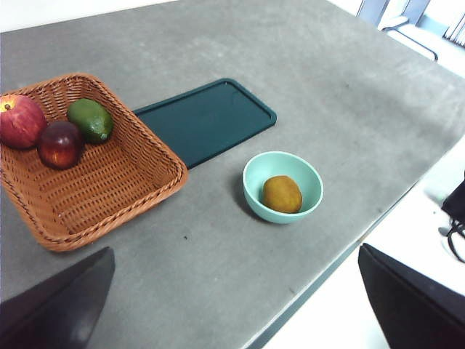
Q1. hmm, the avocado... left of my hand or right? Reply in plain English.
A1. Relative to my fingers, the avocado is on my left.

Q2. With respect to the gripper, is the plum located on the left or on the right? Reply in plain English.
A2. In this image, the plum sits on the gripper's left.

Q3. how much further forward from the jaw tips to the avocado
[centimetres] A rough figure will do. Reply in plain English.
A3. Ignoring sideways offset, the avocado is ahead of the fingertips along the gripper's axis by 38 cm.

